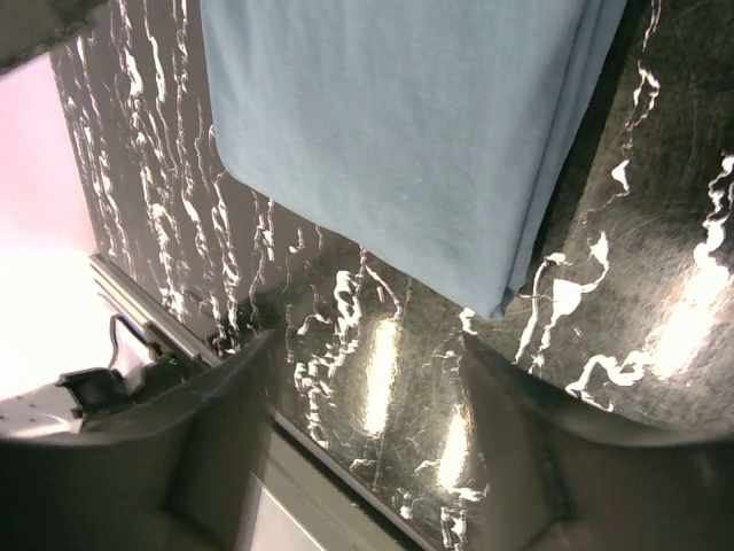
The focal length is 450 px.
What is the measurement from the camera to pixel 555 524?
2.86 inches

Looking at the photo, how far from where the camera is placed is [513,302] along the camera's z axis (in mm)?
237

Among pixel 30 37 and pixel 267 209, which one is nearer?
pixel 30 37

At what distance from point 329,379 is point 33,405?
33.3cm

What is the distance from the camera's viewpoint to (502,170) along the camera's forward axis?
7.18 inches

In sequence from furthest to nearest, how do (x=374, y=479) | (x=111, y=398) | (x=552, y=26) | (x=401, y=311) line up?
(x=111, y=398) > (x=374, y=479) > (x=401, y=311) > (x=552, y=26)

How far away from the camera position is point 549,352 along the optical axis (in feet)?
0.763

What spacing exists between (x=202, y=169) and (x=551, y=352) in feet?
1.085

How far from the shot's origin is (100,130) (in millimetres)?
535

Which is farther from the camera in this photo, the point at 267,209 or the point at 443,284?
the point at 267,209

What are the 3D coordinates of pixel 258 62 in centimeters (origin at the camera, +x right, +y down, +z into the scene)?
(-6.6, -12.7, 26.1)

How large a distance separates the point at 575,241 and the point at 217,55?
24.5 cm

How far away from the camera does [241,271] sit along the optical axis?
1.385ft

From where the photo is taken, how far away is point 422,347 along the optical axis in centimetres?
29.4

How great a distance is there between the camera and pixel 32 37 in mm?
208

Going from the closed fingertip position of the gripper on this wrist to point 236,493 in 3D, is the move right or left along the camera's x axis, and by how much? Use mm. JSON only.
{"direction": "left", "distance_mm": 30}

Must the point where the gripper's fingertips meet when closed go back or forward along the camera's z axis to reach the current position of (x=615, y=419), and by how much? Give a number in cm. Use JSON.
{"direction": "back", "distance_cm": 7.1}

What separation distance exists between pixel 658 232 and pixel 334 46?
0.558 ft

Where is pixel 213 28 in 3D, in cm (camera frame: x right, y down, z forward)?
(-10.0, -16.0, 28.1)

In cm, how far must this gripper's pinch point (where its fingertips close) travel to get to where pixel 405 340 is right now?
15.7

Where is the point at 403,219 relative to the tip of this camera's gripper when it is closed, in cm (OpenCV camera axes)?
(1.8, -5.0, 7.6)

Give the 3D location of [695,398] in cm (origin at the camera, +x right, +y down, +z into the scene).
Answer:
(14.0, 5.1, 19.2)

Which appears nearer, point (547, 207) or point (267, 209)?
point (547, 207)

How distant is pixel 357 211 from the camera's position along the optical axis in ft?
0.798

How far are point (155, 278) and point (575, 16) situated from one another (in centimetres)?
55.9

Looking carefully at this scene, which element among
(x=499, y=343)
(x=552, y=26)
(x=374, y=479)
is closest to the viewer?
(x=552, y=26)

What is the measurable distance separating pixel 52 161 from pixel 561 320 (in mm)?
738
